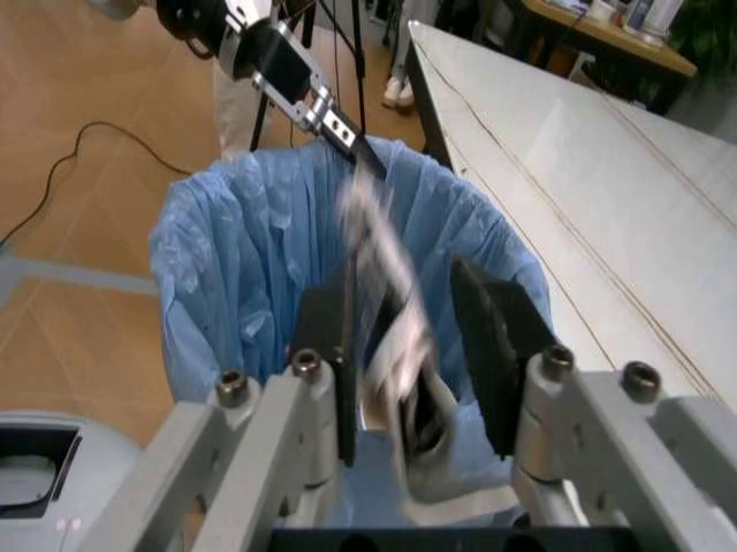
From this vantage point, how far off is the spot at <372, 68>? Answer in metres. 2.414 meters
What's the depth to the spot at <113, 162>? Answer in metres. 1.335 meters
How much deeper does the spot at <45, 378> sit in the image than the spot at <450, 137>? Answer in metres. 0.454 meters
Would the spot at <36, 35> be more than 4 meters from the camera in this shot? No
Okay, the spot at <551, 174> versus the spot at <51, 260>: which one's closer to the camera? The spot at <551, 174>
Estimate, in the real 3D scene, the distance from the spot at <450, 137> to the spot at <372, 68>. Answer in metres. 2.186 meters
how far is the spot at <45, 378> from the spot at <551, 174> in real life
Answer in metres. 1.111 meters
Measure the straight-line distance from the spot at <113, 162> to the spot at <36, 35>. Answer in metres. 0.781 meters
